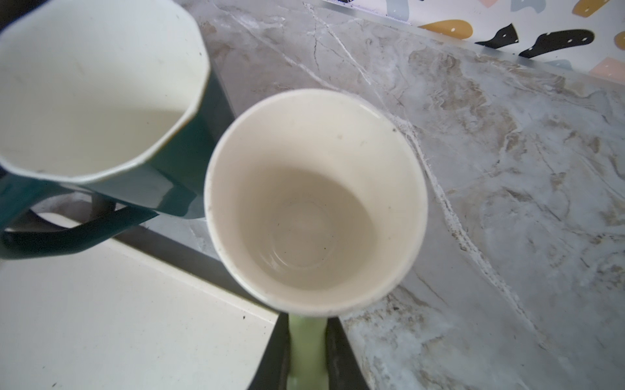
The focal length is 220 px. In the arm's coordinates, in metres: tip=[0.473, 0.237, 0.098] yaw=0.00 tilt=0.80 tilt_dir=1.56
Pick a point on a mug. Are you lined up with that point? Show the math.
Mug: at (122, 103)
Spot straight below the gripper: (305, 317)
Offset right in the picture ≈ -0.098 m
Offset up in the picture ≈ 0.098 m
Picture right, in the arm's axes = (cos(yaw), sin(yaw)) = (cos(0.00), sin(0.00)) = (1.000, 0.000)
Picture up, in the arm's axes = (-sin(yaw), cos(yaw)) = (0.000, 1.000)
Move = offset right * picture right + offset up * picture up = -0.098 * (1.000, 0.000) + 0.098 * (0.000, 1.000) = (-0.098, 0.098) m
New position = tip + move = (0.473, 0.237) + (-0.098, 0.098) = (0.375, 0.335) m
Distance to move = sqrt((-0.098)^2 + 0.098^2) = 0.139 m
Lined up (within 0.02 m)? 0.139 >= 0.02, so no
